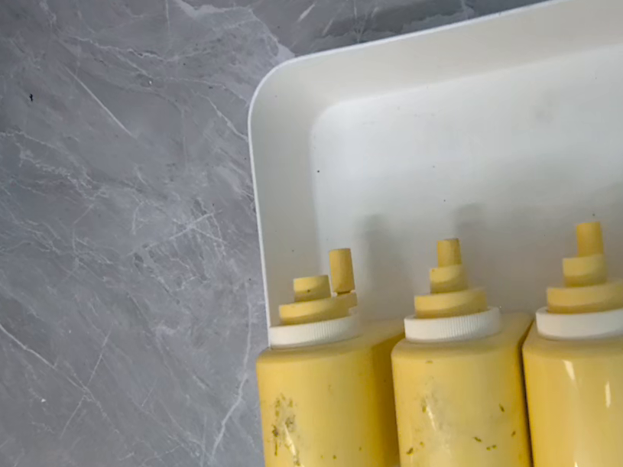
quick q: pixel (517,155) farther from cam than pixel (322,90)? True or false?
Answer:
False.
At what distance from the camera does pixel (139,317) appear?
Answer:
13.6 inches.
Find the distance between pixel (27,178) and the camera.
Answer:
15.4 inches.
